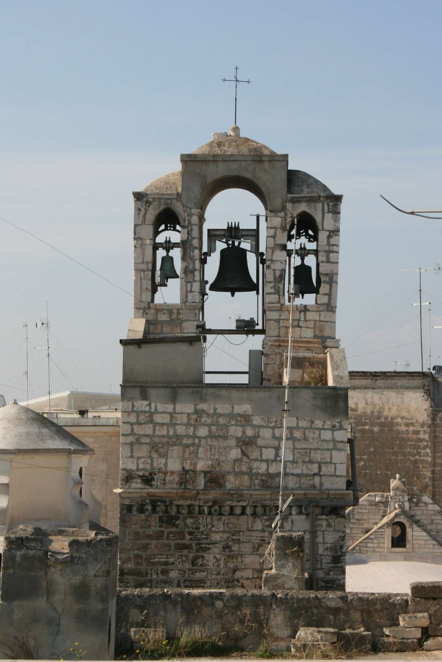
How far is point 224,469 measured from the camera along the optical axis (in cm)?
2319

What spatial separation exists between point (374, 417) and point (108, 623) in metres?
44.8

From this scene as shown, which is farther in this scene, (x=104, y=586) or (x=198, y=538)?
(x=198, y=538)

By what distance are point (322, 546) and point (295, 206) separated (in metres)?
4.87

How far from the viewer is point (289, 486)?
75.8 ft

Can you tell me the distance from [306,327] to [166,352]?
215cm

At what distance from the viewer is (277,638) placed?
55.6ft

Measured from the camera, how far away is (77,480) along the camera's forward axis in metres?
37.8

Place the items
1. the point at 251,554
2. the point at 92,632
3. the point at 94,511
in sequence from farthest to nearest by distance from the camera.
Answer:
the point at 94,511 > the point at 251,554 > the point at 92,632

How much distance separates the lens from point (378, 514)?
51.5 meters

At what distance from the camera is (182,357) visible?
24036mm

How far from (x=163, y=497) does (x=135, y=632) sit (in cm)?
631

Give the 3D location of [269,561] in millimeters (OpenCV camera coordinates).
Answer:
(558, 2657, 22852)

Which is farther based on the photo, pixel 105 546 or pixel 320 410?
pixel 320 410

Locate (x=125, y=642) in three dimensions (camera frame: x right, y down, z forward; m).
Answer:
(-0.81, 2.64, 16.86)

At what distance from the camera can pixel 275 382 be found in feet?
83.0

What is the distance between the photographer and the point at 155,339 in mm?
23974

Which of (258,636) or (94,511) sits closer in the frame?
(258,636)

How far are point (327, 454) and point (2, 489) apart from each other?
13637 mm

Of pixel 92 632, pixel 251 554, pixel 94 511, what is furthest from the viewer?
pixel 94 511

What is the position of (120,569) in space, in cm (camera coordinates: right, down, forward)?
(-117, 279, 2321)

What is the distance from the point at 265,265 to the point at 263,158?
1.39 metres

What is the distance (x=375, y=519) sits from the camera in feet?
169
